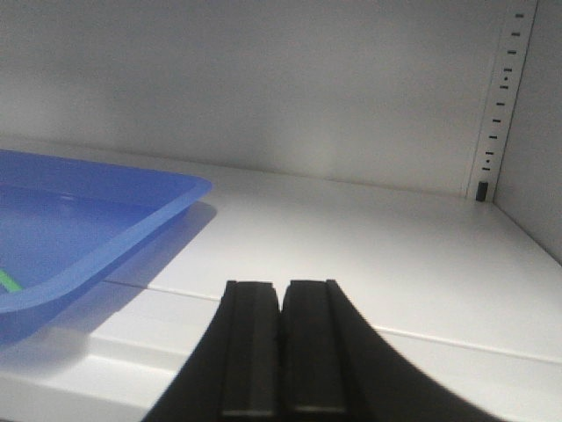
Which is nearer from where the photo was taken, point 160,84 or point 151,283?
point 151,283

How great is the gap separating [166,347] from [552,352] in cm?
19.3

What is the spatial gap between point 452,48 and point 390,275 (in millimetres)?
342

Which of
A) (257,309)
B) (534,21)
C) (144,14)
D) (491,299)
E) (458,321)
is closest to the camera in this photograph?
(257,309)

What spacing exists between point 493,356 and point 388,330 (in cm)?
5.0

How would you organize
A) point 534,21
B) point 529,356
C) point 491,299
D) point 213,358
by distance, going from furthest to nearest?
1. point 534,21
2. point 491,299
3. point 529,356
4. point 213,358

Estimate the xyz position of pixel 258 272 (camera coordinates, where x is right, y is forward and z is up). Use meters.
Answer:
(-0.014, 0.279, -0.048)

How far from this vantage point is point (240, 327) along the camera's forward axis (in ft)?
0.316

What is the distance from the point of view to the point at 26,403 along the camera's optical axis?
7.31 inches

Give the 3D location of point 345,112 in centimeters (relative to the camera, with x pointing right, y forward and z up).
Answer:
(8.4, 55.4, 11.0)

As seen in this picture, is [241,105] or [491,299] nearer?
[491,299]

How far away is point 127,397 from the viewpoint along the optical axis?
0.179m

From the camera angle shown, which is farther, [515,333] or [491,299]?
[491,299]

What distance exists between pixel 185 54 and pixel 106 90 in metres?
0.127

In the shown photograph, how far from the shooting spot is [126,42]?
1.914 feet

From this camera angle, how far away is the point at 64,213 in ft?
1.202

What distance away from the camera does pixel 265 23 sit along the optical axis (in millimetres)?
545

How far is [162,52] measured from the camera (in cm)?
57.8

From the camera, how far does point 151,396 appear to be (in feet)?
0.596

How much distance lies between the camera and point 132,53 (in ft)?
1.921

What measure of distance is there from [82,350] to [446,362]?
17.2cm

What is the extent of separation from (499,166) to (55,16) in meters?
0.606

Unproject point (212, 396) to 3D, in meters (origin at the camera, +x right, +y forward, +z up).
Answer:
(-0.011, 0.072, -0.033)
